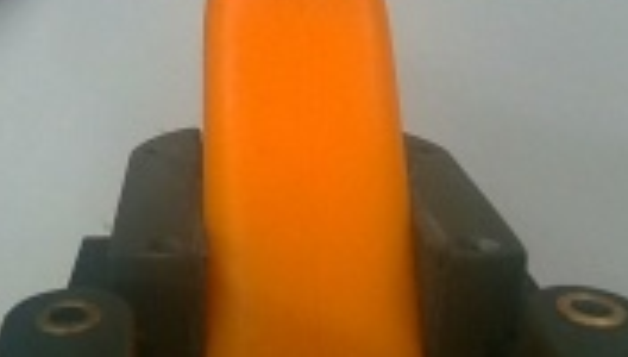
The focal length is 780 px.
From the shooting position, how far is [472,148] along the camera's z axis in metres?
0.20

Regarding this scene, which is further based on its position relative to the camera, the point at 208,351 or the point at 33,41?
the point at 33,41

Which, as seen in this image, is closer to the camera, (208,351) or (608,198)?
(208,351)

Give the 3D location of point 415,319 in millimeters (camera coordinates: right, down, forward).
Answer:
(10, 14, 80)

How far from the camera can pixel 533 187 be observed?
0.20 m

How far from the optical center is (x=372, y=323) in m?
0.08

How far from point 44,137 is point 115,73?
0.100 feet

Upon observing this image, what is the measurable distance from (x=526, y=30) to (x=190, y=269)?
164 mm

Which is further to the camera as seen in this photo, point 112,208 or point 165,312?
point 112,208

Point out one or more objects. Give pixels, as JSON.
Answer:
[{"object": "orange handle", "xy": [301, 44]}]

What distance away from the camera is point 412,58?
22.1 cm

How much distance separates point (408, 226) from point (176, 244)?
25 mm

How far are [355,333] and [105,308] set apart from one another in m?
0.02

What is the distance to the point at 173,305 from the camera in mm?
76

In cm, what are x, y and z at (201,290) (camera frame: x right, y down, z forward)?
(-1.1, 1.1, 7.6)

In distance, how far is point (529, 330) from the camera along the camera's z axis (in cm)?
7.4

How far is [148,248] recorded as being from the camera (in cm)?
7.7

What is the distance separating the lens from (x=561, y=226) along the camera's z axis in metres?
0.19
